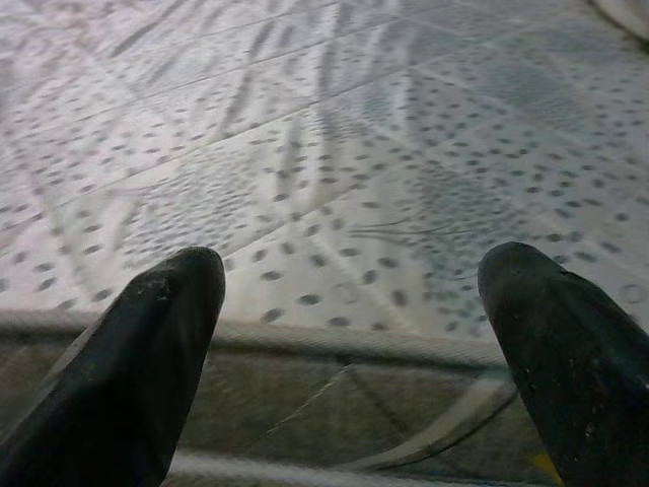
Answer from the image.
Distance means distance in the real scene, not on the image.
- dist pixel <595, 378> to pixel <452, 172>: 19.9 cm.
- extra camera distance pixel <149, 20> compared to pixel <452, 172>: 24.1 cm.
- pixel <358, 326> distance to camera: 17.5 cm.
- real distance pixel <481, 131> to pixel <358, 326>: 17.9 cm.
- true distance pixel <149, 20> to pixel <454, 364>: 51.9 cm.
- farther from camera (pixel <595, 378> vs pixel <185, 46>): Pixel <185, 46>.
